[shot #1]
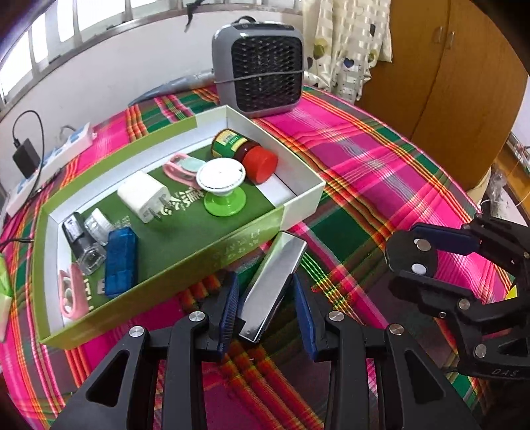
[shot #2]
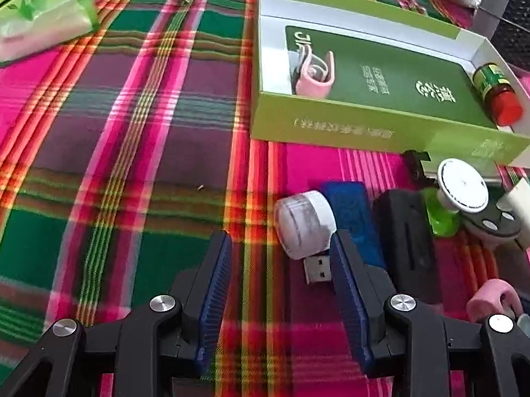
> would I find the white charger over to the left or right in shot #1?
Left.
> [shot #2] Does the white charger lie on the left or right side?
Right.
